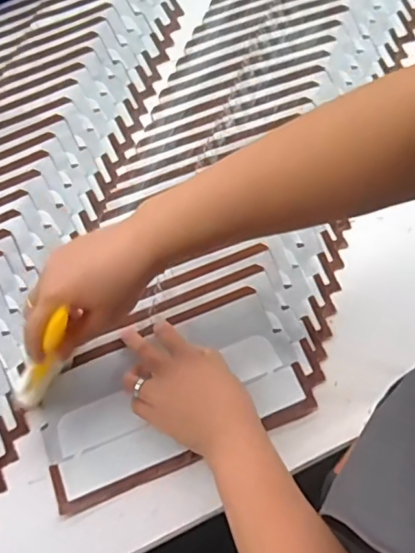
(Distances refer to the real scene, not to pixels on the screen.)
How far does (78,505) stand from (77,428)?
6.3cm

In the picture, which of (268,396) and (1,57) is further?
(1,57)

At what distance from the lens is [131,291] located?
0.346 metres

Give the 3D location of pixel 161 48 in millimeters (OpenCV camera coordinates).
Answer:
(-57, -281, 594)

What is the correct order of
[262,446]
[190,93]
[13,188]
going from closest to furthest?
1. [262,446]
2. [13,188]
3. [190,93]

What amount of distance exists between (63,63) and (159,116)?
13.2 centimetres

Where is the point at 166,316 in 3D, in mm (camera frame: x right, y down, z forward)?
(-41, 38, 509)

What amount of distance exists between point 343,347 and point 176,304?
0.168m

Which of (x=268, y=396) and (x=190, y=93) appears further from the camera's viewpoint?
(x=190, y=93)

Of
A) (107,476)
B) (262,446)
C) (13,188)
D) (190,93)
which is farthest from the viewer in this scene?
(190,93)

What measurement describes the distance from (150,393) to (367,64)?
464mm

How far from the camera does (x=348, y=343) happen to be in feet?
1.714

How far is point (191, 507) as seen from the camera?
475 mm

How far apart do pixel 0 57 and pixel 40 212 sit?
20.7cm

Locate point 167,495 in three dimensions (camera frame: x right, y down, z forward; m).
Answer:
(-0.038, 0.198, 0.486)

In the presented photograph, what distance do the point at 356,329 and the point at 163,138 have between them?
0.288 metres

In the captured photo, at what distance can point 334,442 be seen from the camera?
50.0cm

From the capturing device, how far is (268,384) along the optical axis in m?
0.501

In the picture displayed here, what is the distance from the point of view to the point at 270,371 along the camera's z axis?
0.504 m

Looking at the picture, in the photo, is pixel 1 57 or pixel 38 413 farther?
pixel 1 57

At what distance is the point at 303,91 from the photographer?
587 millimetres

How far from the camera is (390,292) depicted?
21.38 inches

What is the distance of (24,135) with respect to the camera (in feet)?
1.764
